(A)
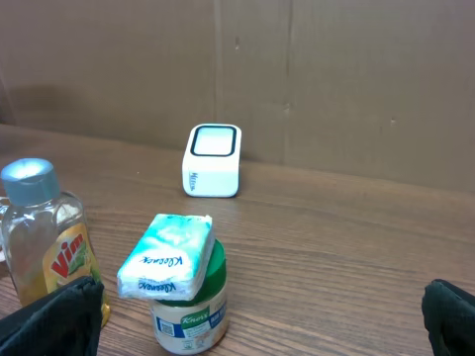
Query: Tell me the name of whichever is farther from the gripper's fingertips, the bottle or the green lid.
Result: the bottle
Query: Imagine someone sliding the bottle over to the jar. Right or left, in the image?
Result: right
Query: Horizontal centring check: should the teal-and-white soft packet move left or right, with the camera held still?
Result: right
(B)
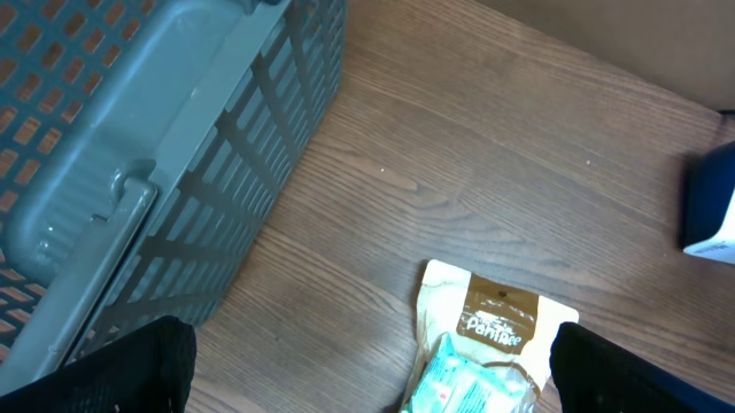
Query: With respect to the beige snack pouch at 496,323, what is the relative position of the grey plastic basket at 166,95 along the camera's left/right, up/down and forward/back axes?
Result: left: 0.355 m / up: 0.239 m / forward: 0.073 m
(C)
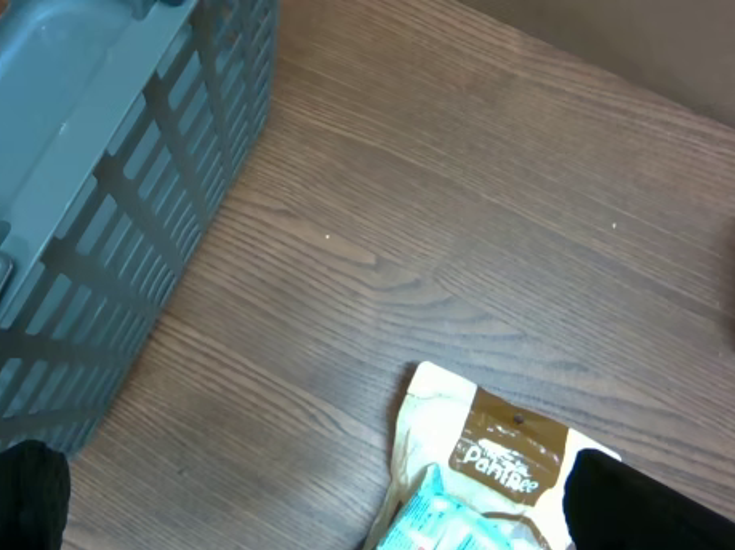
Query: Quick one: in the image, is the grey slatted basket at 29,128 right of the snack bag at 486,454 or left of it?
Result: left
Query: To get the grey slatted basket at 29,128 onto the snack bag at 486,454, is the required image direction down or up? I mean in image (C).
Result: down
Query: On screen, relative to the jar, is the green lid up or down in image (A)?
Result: up
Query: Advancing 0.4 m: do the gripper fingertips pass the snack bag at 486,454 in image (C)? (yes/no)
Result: yes
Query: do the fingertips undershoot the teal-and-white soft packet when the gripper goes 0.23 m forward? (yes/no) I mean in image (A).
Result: no
